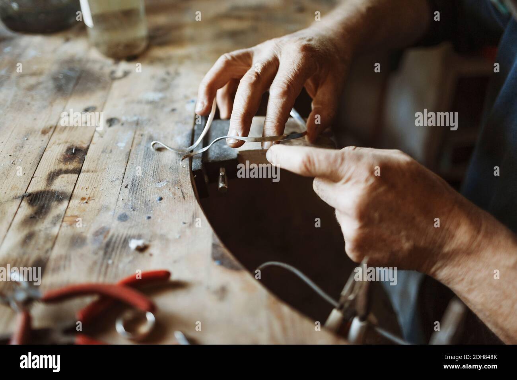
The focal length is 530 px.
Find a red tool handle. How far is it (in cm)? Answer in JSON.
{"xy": [102, 290], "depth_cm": 29.9}
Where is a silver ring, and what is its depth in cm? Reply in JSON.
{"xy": [132, 316], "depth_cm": 29.8}
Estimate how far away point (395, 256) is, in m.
0.36
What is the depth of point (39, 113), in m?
0.45
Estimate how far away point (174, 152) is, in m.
0.41
